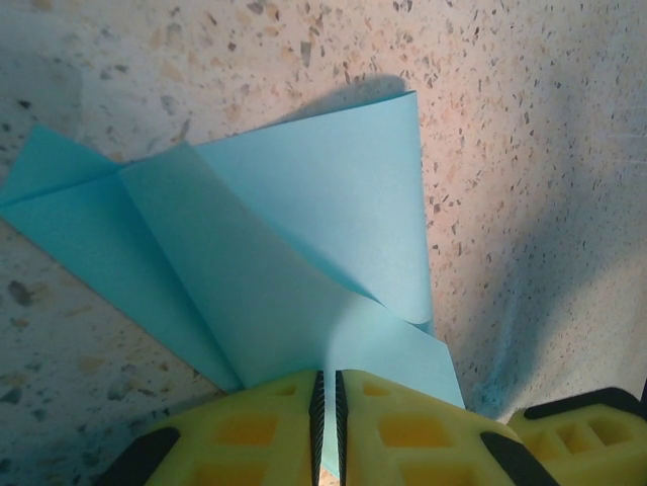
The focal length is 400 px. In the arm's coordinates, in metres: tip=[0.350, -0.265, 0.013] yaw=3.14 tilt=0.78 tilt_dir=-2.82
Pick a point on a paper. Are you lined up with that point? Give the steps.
Paper: at (304, 233)
Spot straight below the gripper: (323, 383)
Gap right in the picture ≈ -0.005 m
Gap up in the picture ≈ 0.038 m
Picture right, in the arm's axes = (cos(yaw), sin(yaw)) = (cos(3.14), sin(3.14)) = (-1.000, 0.002)
Picture up, in the arm's axes = (-sin(yaw), cos(yaw)) = (-0.002, -1.000)
Move = gap right × picture right + gap up × picture up = -0.005 × (-1.000, 0.002) + 0.038 × (-0.002, -1.000) = (0.005, -0.038) m
Goal = tip + move = (0.350, -0.265) + (0.005, -0.038) = (0.355, -0.303) m
Distance to move = √(0.005² + (-0.038)²) = 0.038 m
Lined up (within 0.02 m)? 0.038 ≥ 0.02, so no
